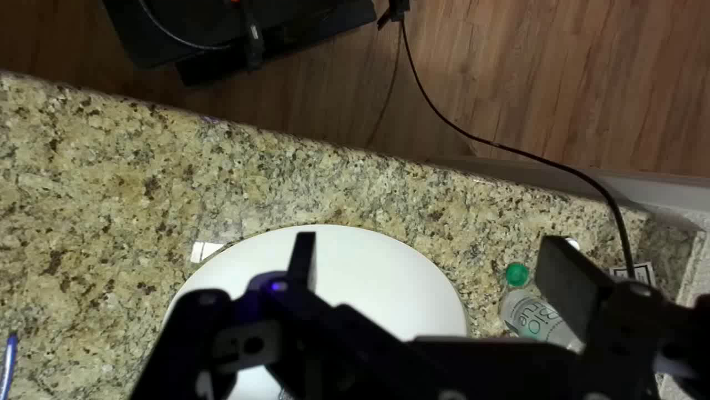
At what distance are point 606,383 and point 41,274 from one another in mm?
541

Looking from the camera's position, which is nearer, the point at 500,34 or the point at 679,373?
the point at 679,373

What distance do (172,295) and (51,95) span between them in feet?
0.820

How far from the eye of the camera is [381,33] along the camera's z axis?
1338mm

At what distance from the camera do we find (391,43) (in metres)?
1.349

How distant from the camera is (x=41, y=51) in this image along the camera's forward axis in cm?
113.8

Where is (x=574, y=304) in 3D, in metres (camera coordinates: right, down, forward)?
(0.072, 0.034, 0.134)

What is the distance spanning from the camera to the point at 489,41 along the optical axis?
1.427m

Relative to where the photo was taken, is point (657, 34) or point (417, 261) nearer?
point (417, 261)

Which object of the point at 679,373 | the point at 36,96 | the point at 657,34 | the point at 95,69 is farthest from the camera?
the point at 657,34

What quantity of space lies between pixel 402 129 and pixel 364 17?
0.386 metres

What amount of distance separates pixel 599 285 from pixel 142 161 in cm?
45.8

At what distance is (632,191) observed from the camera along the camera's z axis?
1.991 feet

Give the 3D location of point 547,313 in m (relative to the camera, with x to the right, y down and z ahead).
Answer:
(0.247, 0.142, 0.521)

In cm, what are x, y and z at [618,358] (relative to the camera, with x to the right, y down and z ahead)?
(5.3, 3.1, 8.2)

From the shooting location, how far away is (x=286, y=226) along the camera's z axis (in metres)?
0.506

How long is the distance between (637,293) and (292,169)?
0.416m

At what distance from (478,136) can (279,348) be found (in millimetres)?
1464

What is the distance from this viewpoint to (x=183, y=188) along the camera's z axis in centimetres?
46.7

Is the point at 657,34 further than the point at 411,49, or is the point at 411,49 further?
the point at 657,34

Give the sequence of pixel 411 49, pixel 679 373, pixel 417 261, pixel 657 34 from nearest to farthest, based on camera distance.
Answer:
pixel 679 373 < pixel 417 261 < pixel 411 49 < pixel 657 34

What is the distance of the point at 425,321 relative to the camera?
571 millimetres

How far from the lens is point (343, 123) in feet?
4.450
